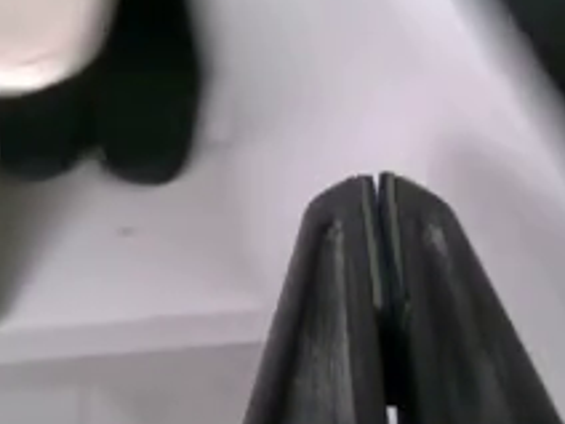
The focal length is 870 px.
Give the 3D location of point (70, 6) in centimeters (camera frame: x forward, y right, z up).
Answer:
(41.1, -9.8, 9.4)

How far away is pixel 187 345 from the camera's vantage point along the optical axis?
3.286 feet

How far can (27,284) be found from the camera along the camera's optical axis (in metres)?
0.88

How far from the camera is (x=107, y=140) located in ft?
2.13

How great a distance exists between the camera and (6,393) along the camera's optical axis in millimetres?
1002

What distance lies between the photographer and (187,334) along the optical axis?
0.99 metres

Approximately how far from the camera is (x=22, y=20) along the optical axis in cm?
40.8

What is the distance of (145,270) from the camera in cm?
88.3

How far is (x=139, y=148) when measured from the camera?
64.7 centimetres

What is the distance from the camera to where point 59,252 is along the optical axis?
88.7 centimetres

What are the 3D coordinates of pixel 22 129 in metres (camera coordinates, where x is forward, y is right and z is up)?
(0.650, -0.191, 0.060)
